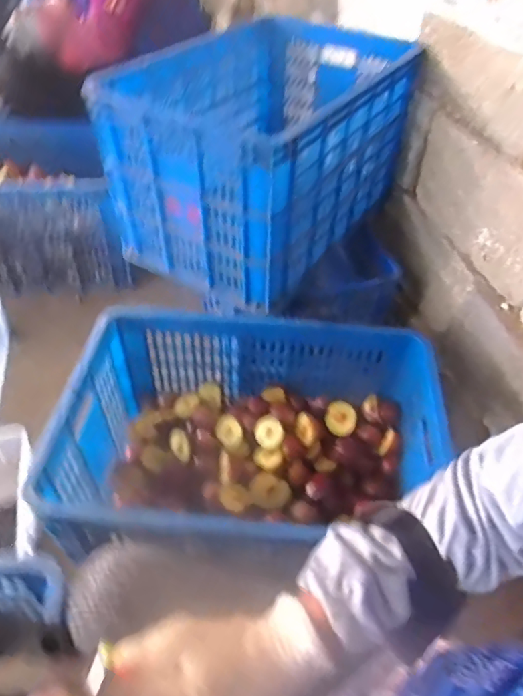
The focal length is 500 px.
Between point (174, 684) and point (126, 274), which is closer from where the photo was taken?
point (174, 684)

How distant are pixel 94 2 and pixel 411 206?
94.0 cm

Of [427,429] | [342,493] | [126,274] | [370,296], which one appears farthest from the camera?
[126,274]

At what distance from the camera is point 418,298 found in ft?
3.58

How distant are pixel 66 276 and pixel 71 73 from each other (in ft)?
2.20

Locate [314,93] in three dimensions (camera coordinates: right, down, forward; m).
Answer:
(0.117, -0.561, 1.106)

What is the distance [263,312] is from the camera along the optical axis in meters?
0.84

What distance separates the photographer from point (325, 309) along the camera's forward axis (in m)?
0.97

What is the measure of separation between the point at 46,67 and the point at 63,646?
1.51 meters

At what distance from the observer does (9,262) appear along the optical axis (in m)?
1.24

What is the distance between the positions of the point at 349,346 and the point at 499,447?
1.642 ft

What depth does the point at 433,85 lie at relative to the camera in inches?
36.25

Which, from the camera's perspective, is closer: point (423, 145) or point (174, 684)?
point (174, 684)

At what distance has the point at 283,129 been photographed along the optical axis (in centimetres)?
113.9

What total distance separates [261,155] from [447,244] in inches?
18.21

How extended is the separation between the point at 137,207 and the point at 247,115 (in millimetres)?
383

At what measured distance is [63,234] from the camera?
1.21 metres

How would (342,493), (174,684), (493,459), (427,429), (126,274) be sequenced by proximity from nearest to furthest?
(174,684) < (493,459) < (427,429) < (342,493) < (126,274)

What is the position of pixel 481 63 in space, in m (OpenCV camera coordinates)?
(0.340, -0.442, 0.778)

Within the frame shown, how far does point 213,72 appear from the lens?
1001 millimetres

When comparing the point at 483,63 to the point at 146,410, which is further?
the point at 146,410

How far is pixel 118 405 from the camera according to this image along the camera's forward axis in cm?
87.4

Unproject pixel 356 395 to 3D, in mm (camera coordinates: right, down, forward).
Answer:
(175, 87, 922)
